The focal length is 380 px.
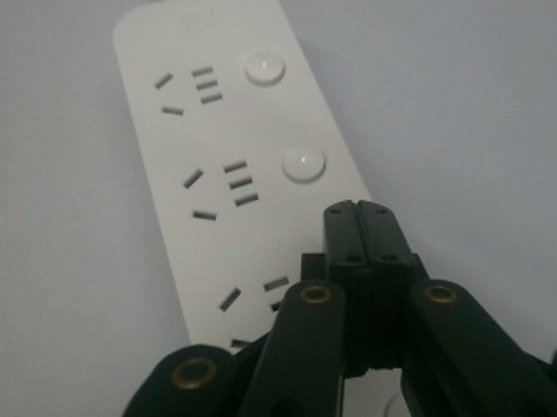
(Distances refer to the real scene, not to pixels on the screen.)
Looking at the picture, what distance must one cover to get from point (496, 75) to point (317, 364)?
183 mm

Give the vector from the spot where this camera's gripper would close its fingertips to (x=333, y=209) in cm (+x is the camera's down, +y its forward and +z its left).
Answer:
(-0.6, -1.0, 0.5)

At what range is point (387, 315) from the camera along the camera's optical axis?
73 millimetres

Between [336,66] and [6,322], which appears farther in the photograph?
[336,66]

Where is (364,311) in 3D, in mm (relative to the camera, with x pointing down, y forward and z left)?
(20, 73, -17)

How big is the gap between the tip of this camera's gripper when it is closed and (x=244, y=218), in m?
0.03

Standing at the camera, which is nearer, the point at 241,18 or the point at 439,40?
the point at 241,18

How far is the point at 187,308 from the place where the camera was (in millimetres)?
113

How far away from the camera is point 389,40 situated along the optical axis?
186 mm

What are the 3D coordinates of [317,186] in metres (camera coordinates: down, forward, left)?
(-0.007, 0.124, -0.013)

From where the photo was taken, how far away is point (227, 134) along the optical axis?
132 millimetres

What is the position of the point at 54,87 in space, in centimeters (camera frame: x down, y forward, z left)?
(-5.4, 17.9, 10.0)

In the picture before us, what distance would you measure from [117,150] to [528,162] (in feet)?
0.59

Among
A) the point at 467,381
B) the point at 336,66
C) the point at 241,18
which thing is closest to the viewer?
the point at 467,381

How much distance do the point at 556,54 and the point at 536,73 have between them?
1.9 cm

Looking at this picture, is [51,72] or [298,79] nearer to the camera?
[298,79]

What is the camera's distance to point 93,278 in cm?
14.8

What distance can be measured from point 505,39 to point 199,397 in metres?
0.22

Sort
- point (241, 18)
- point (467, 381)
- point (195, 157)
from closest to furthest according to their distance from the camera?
1. point (467, 381)
2. point (195, 157)
3. point (241, 18)

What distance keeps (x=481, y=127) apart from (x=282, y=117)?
3.87 inches

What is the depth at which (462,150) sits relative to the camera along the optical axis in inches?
6.42

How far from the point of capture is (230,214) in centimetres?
12.2

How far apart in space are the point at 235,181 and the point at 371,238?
0.192 feet

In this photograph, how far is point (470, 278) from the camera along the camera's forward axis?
0.14 m

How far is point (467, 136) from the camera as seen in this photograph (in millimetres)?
166

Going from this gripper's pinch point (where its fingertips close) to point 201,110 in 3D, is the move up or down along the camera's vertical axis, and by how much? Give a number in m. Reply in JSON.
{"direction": "up", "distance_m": 0.041}

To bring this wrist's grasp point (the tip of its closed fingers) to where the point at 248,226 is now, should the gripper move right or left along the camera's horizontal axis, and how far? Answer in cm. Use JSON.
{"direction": "left", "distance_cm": 2.9}
